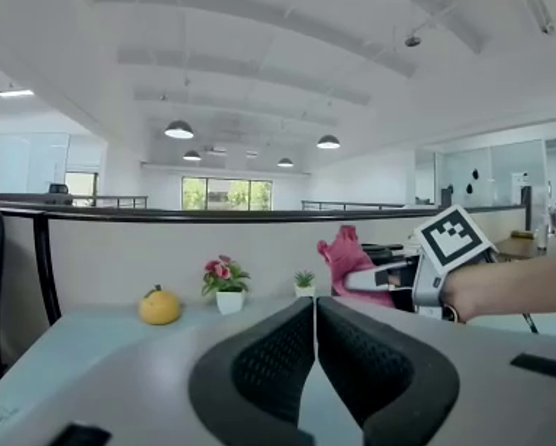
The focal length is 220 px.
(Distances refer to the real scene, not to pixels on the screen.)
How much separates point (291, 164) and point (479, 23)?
5350mm

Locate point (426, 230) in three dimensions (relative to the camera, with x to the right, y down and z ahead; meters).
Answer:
(0.170, 0.013, 0.221)

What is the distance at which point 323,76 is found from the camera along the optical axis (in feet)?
12.777

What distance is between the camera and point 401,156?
162.36 inches

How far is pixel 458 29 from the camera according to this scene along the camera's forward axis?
1.714m

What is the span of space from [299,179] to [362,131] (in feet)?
7.727

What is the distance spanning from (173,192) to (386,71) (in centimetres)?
622.2

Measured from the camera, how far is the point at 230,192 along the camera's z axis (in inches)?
246.96

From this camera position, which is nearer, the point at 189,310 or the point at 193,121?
the point at 189,310

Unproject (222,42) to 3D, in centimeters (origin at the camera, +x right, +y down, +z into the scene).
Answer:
(-104.5, -299.1, 297.9)

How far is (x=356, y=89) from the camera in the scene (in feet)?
13.956

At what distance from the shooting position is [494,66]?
6.112 ft

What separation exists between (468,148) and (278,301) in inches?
223.11

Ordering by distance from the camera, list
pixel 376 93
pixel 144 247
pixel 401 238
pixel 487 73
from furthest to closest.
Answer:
pixel 376 93
pixel 487 73
pixel 401 238
pixel 144 247

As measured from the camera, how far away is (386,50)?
2731 millimetres

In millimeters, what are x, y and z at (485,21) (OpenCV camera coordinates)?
(2797, -2714, 1403)

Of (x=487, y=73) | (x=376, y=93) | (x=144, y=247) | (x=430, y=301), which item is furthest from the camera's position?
(x=376, y=93)

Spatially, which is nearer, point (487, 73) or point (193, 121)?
point (487, 73)

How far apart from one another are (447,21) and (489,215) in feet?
9.159

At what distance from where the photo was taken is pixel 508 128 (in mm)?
1983

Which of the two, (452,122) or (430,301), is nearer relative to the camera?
(430,301)

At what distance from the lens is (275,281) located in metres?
0.678

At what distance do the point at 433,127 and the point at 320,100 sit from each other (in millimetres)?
2695
